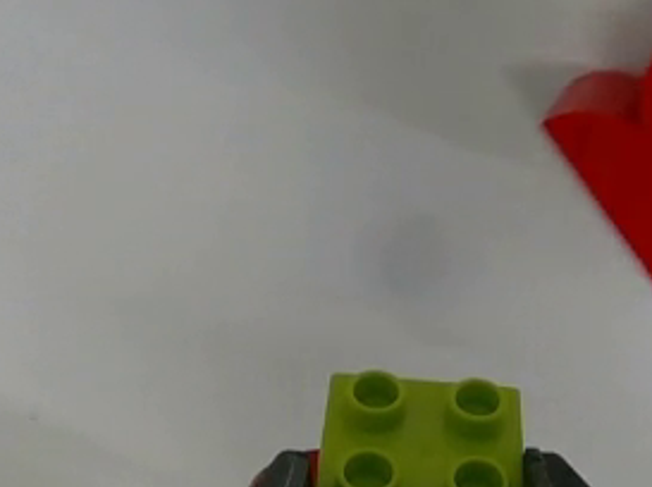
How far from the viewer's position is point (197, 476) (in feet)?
1.154

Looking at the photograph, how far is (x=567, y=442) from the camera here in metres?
0.284

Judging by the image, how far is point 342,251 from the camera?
0.287m

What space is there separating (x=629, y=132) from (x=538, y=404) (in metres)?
0.106

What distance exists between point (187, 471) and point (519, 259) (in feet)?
0.525

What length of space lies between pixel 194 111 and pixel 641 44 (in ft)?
0.425

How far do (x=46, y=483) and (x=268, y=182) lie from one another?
18.0 cm

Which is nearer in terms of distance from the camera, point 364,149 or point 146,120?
point 364,149

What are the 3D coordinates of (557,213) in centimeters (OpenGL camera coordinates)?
(6.4, 0.8, -25.5)

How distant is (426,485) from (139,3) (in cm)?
18.6

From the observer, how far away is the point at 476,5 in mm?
241

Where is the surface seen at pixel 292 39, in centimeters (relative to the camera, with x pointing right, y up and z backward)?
(-0.8, 5.5, -26.5)

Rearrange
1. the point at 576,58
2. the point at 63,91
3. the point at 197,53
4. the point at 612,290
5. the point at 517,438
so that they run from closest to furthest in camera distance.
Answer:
the point at 517,438 → the point at 576,58 → the point at 612,290 → the point at 197,53 → the point at 63,91

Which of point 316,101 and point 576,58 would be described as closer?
point 576,58

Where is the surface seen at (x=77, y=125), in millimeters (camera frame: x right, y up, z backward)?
(-76, 36, -305)

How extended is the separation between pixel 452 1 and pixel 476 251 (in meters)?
0.070

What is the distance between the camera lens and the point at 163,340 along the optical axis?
32.9cm

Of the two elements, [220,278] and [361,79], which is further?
[220,278]

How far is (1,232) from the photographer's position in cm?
33.7

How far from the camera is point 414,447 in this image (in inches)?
5.76

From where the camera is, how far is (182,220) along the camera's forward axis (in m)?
0.305

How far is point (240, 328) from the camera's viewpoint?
0.314m

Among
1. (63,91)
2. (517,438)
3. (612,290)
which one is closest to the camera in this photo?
(517,438)
